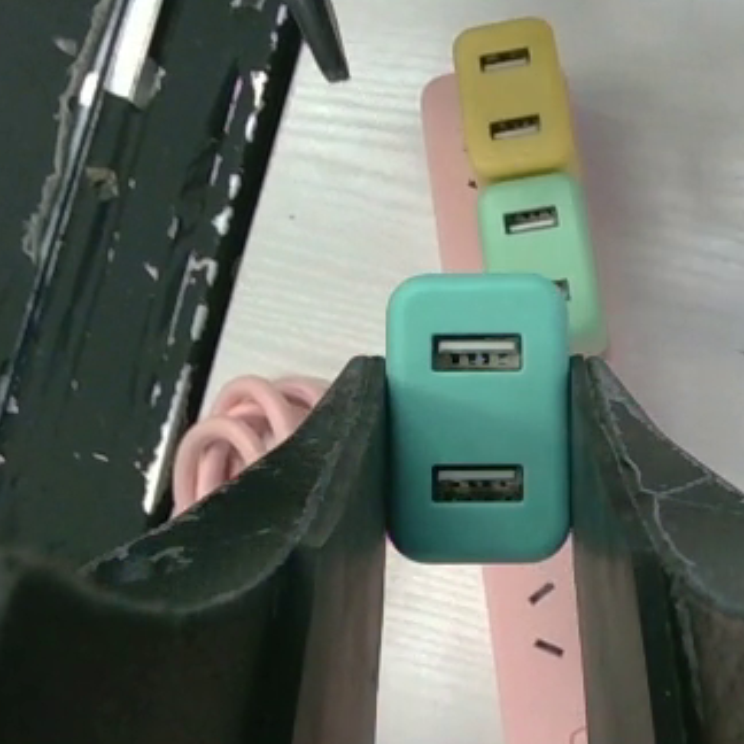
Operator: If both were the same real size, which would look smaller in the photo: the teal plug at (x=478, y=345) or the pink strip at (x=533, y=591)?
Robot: the pink strip
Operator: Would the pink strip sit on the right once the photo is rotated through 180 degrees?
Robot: no
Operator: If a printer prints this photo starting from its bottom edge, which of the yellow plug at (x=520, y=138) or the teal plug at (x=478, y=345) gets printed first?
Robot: the teal plug
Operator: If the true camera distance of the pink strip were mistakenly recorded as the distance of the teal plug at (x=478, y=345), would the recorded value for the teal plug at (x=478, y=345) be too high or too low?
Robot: too high
